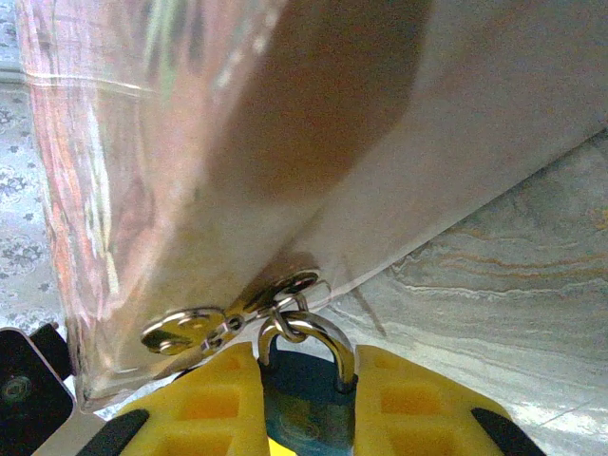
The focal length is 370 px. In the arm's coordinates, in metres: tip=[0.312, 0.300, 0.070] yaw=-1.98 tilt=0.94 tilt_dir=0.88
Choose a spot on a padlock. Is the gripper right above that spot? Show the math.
Padlock: pixel (306, 408)
Going straight down, the gripper lands at: (309, 368)
Error right in the image ≈ 0.007 m
Error up in the image ≈ -0.004 m
Image right, in the arm's axes = (cos(yaw), sin(yaw)) = (cos(-1.98), sin(-1.98)) = (-0.398, -0.917)
Image up, in the arm's axes = (-sin(yaw), cos(yaw)) = (0.917, -0.398)
Move = error right · image right + error up · image up = 0.007 · (-0.398, -0.917) + (-0.004) · (0.917, -0.398) = (-0.006, -0.005) m
Goal = tip + move = (0.312, 0.300) + (-0.006, -0.005) = (0.306, 0.295) m
Length of the move = √((-0.006)² + (-0.005)²) = 0.008 m
Lined up (within 0.02 m)? 0.008 < 0.02, so yes
